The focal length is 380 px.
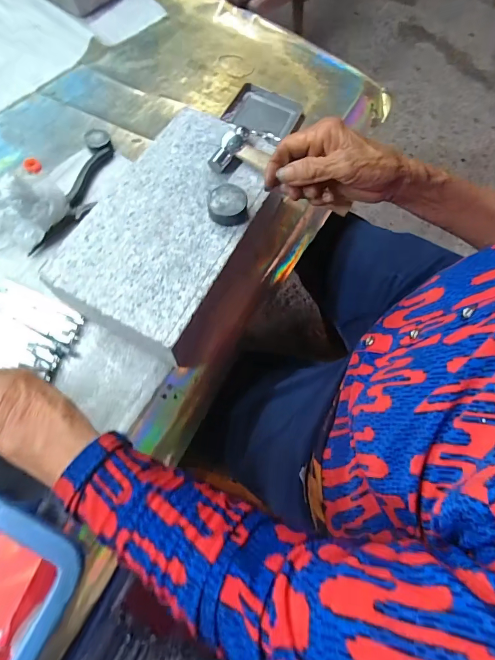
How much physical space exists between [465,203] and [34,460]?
1.317 feet

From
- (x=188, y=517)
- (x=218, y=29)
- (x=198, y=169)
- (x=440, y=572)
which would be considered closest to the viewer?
(x=440, y=572)

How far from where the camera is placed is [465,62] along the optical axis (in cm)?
128.9

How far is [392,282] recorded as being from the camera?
486mm

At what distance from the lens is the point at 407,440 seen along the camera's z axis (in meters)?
0.267

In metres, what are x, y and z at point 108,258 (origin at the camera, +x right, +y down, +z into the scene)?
(-0.126, -0.070, 0.349)

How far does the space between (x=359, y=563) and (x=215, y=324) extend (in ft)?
1.062

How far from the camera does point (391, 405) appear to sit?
0.289 meters

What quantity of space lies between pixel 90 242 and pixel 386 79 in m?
1.453

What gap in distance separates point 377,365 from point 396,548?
0.177 meters

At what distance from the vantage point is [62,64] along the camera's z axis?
521 mm

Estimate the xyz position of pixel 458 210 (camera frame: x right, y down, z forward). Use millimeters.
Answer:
(198, -114, 324)

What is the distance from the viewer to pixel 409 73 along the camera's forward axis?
1.254 meters

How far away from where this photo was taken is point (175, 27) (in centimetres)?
55.1

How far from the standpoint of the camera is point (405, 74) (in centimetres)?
125.2

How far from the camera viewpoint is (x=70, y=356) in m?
0.404

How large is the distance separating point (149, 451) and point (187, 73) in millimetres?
525

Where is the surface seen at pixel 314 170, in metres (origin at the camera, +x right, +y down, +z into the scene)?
(0.056, -0.134, 0.290)

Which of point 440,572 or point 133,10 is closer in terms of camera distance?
point 440,572

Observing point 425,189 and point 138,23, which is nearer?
point 425,189

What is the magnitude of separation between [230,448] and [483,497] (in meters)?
0.308

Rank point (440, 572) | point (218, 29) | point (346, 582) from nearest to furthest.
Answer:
1. point (440, 572)
2. point (346, 582)
3. point (218, 29)
